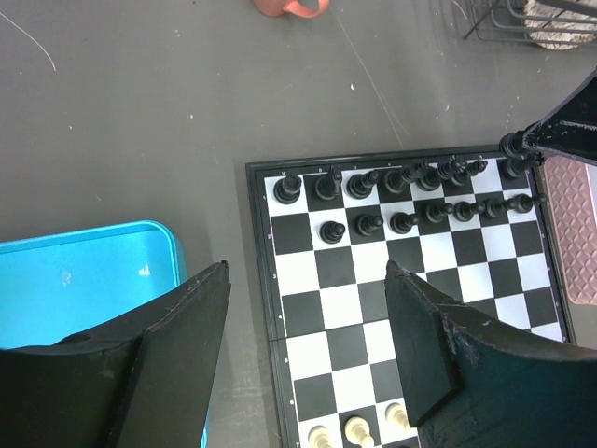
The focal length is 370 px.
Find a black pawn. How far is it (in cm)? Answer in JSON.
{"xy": [332, 231], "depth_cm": 32.6}
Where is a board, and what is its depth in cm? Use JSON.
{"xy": [332, 355], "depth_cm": 32.2}
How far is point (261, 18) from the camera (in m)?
0.376
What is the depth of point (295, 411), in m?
0.309
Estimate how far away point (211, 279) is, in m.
0.123
